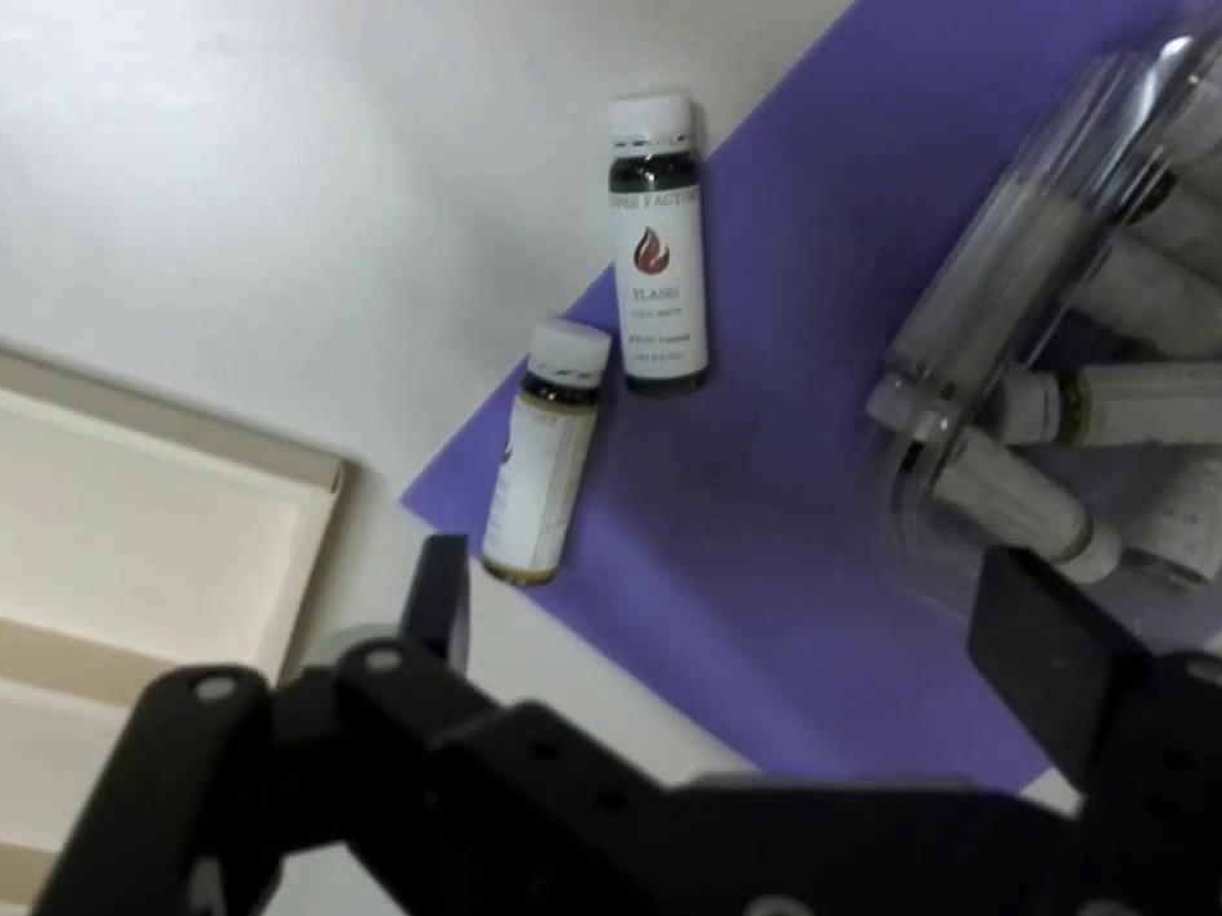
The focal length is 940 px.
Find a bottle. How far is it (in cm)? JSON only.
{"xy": [652, 120], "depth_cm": 25.9}
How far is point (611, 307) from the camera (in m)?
0.278
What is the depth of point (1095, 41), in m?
0.260
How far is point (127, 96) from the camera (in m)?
0.246
